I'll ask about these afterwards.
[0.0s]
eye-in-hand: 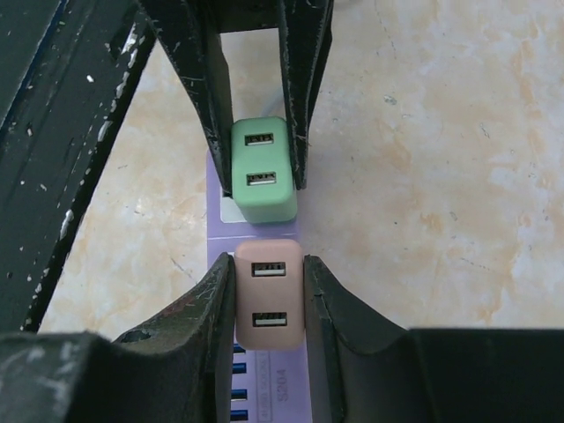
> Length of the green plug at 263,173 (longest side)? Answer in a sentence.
End to end, the green plug at 263,173 spans about 5 cm.
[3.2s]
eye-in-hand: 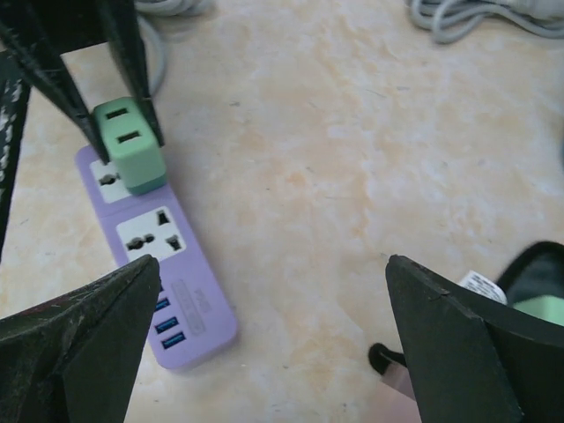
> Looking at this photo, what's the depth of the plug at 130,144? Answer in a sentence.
The plug at 130,144 has a depth from the camera of 21 cm.
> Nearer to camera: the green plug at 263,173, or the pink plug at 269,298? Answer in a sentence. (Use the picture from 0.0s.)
The green plug at 263,173 and the pink plug at 269,298 differ in depth, and the closer of them is the pink plug.
